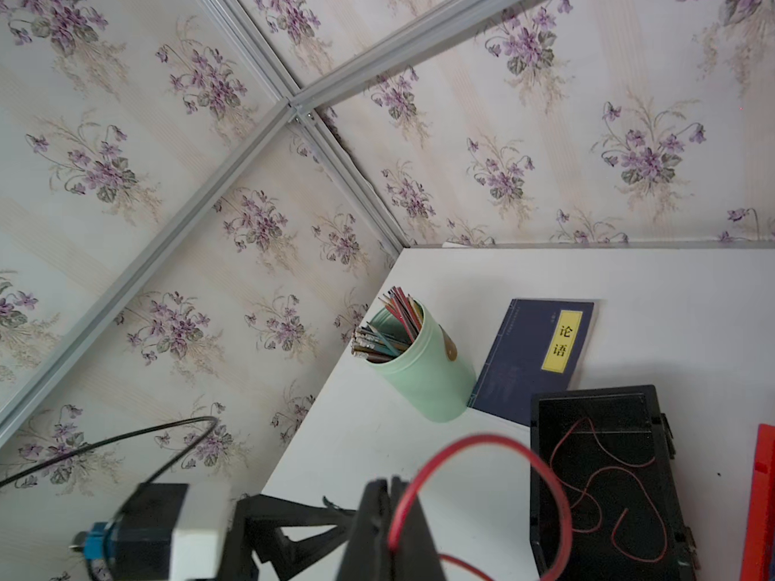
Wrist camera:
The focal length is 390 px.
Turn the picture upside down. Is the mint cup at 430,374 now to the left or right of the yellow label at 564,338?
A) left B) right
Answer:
B
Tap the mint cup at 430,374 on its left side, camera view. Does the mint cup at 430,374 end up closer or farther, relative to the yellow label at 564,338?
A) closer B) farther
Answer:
A
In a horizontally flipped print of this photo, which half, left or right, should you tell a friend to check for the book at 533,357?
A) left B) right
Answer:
A
